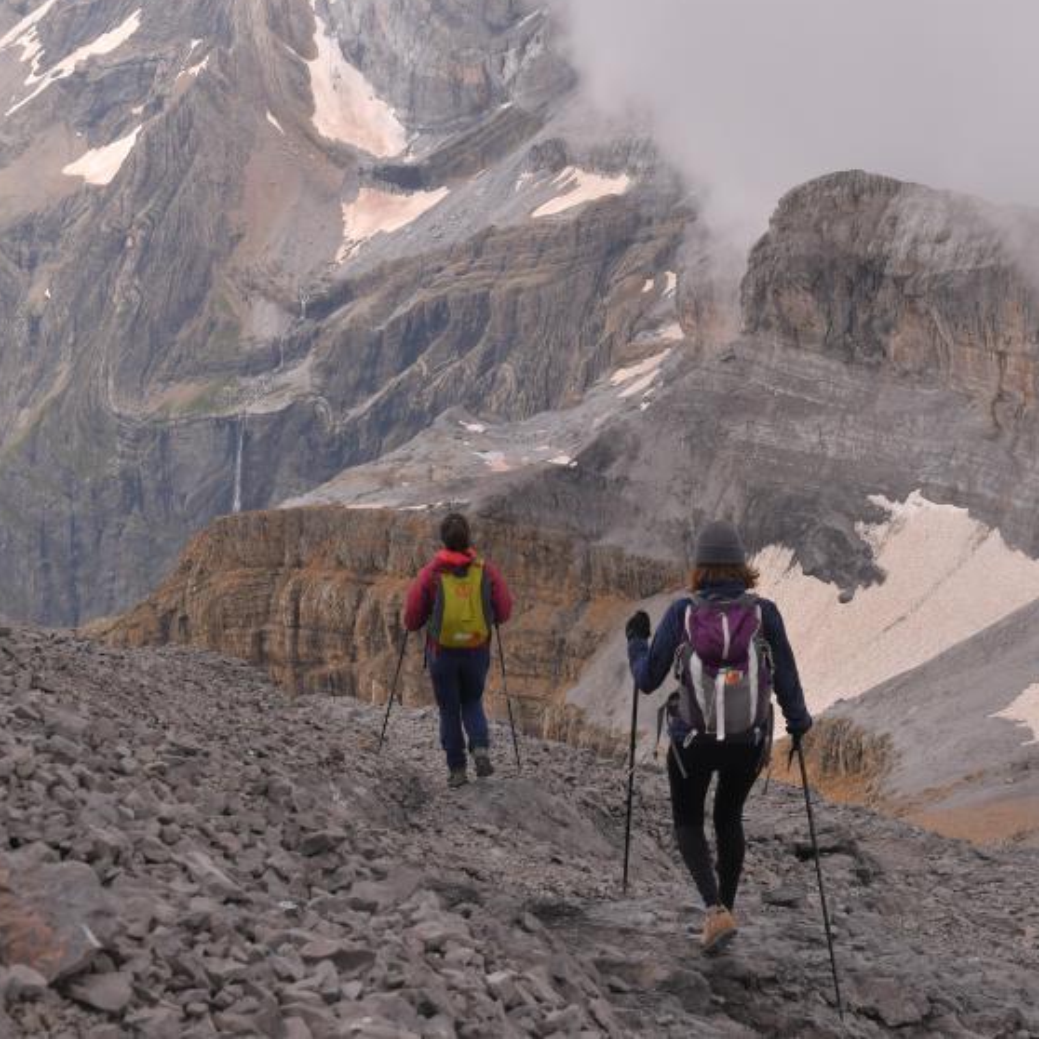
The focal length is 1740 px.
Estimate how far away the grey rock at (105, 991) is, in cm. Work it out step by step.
Edge pixels: (67, 985), (134, 998)
True size ≈ 31.3 cm
Size in the image = √((134 − 67)² + (998 − 985)²) = 68 px
Distance from the camera = focal length × true size ÷ size in the image = 1740 × 31.3 ÷ 68 = 800.9 cm
